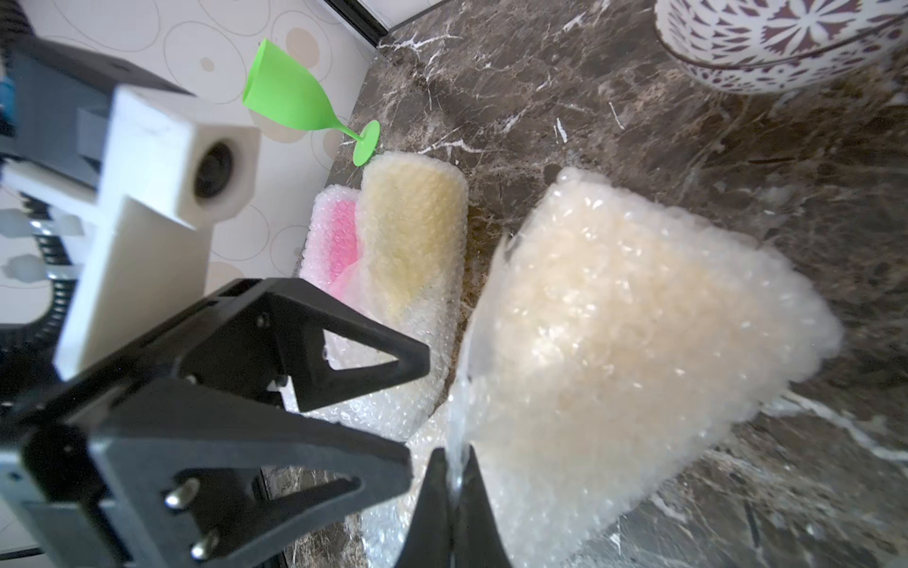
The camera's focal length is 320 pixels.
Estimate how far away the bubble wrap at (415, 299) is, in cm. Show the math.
Actual size ≈ 9.7 cm
Opposite edges: (346, 284), (459, 309)
Apparent size = √((459 - 346)² + (309 - 284)²) = 116 px
Depth = focal length × actual size / apparent size = 320 × 9.7 / 116 = 26.8 cm
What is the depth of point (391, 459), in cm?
10.0
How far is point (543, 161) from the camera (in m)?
0.266
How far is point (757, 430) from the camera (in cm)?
14.4
